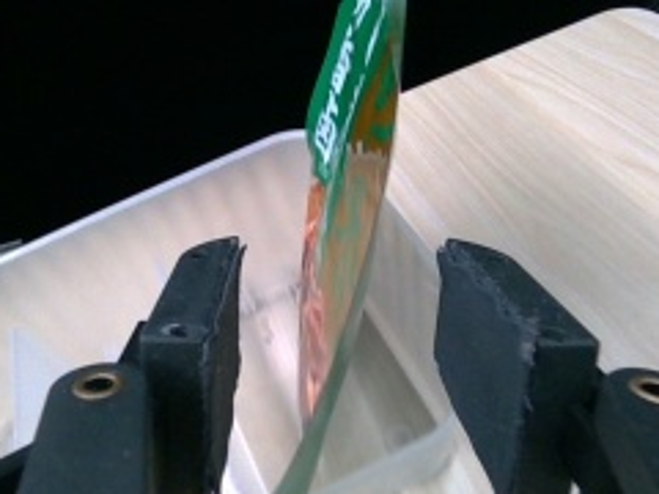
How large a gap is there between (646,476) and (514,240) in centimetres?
28.5

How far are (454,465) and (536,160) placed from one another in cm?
19.7

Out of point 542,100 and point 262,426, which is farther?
point 542,100

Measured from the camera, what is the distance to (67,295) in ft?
0.92

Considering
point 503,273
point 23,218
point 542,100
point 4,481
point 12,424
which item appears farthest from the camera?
point 23,218

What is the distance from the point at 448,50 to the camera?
1.10 metres

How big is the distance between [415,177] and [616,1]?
104.3 cm

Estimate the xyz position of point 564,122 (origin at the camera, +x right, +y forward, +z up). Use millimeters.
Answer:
(148, 389, 79)

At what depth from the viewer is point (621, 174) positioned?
0.35 meters

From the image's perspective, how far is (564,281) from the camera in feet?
1.01

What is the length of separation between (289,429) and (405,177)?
0.584 ft

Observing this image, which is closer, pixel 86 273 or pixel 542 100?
pixel 86 273

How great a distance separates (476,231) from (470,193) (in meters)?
0.03

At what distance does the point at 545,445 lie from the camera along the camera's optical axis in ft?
0.25

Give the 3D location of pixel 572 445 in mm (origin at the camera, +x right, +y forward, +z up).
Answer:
(29, 74, -24)

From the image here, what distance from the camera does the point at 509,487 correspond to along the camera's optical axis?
0.08 meters

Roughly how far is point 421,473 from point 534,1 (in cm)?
107.3

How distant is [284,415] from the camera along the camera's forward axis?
0.942ft

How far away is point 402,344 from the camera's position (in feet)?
0.95

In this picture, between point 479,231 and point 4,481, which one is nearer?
point 4,481

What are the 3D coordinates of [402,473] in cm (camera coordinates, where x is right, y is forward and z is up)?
(2.7, 23.0, -8.6)

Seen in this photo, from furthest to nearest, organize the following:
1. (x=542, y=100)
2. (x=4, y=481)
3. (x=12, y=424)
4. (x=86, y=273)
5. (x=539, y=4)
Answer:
(x=539, y=4)
(x=542, y=100)
(x=12, y=424)
(x=86, y=273)
(x=4, y=481)

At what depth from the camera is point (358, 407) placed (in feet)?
0.93
